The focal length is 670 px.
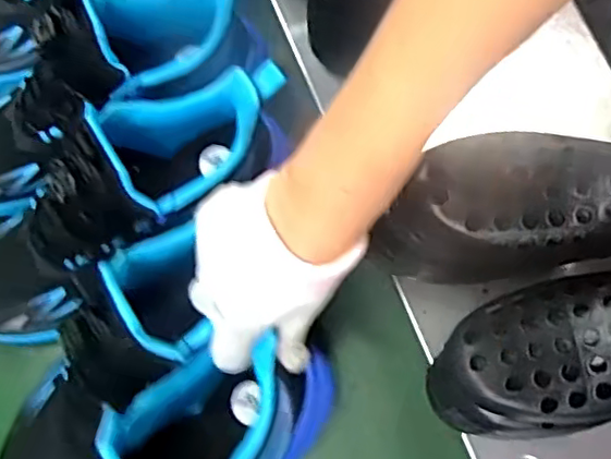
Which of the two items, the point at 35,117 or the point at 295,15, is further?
the point at 295,15

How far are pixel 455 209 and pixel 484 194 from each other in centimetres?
2.1

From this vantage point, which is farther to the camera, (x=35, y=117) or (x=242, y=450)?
(x=35, y=117)

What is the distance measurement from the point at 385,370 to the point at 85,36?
31.2 cm

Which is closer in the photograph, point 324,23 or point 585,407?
point 585,407

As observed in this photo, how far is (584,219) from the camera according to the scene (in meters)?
0.373

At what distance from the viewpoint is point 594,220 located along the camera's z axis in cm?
37.2

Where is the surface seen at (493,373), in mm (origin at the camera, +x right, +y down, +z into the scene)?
(109, 83, 381)

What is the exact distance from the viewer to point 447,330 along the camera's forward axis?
1.602 feet

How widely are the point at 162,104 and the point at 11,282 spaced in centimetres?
16.1

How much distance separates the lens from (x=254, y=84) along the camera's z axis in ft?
1.436

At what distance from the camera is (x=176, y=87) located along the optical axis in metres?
0.458

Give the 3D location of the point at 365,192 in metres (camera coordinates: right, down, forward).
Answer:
(0.029, -0.018, 0.325)

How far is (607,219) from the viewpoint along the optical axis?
0.370 metres

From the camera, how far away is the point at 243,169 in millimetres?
453

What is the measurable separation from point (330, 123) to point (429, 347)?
230mm

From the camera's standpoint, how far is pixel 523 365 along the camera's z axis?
381 millimetres

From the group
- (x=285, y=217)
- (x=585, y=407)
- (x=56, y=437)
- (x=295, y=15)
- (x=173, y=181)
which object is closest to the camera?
(x=285, y=217)

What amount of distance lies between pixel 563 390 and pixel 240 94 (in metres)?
0.271

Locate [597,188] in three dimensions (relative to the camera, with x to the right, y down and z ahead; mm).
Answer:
(166, -24, 371)

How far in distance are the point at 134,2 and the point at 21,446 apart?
31.1 centimetres

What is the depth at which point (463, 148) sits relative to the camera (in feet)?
1.302

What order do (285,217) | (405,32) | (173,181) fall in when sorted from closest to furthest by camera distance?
(405,32)
(285,217)
(173,181)
